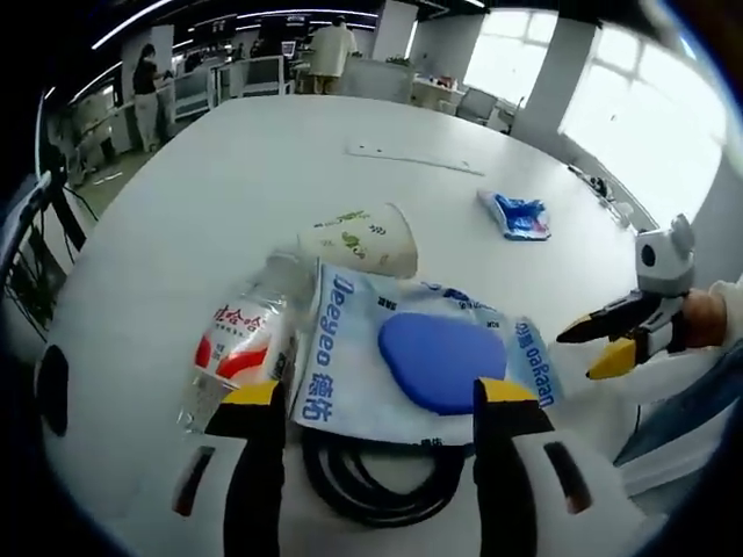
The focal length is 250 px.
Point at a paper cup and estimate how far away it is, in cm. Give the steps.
Location: (369, 240)
Edge pixels: (312, 228), (415, 243)
Size in pixels = √((415 − 312)² + (243 − 228)²) = 104 px
Real size ≈ 7.6 cm
Distance = focal length × real size / size in pixels = 250 × 7.6 / 104 = 18.3 cm
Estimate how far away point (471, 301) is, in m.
0.211
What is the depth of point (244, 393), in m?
0.085
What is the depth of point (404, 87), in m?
1.188
